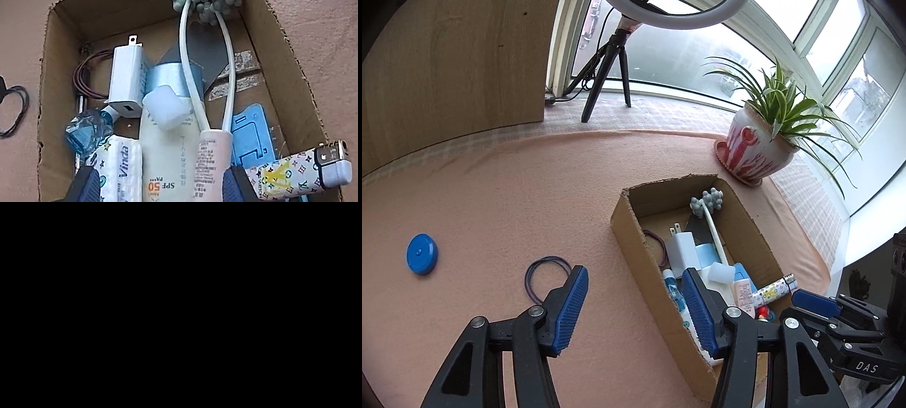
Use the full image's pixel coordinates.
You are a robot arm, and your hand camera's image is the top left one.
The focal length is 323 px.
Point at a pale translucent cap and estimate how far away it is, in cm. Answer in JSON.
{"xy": [166, 107], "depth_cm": 20.8}
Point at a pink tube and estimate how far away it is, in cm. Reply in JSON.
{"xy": [208, 172], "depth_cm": 18.0}
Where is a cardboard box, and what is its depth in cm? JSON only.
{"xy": [302, 84], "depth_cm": 17.4}
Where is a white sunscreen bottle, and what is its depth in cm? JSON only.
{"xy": [166, 198], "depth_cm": 19.0}
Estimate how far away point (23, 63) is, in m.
0.336
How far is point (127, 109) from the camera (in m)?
0.239
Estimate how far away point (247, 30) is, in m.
0.263
